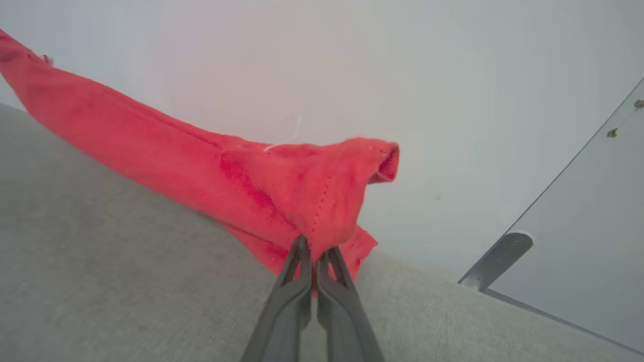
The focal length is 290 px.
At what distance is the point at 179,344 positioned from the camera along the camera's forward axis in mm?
178

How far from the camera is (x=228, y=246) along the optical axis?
0.804 feet

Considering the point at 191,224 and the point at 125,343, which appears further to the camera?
the point at 191,224

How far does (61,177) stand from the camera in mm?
271

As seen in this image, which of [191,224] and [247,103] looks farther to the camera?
[247,103]

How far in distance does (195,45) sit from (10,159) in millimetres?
241

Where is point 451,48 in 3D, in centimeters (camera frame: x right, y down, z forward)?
(12.8, -13.1, 29.2)

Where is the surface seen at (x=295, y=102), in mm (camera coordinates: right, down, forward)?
(-34, -102, 377)

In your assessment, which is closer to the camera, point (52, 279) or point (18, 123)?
point (52, 279)

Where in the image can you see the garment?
[170, 163]

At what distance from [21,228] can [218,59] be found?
0.900 feet

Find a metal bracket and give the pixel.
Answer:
(497,256)

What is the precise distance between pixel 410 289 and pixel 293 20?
29.9 cm

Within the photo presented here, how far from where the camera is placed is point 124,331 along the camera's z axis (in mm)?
177

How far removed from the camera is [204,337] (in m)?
0.184

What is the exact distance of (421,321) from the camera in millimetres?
228

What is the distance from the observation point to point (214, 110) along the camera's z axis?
0.424 m

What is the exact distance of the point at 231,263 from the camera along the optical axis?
23.3cm

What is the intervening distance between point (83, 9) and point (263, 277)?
0.466m
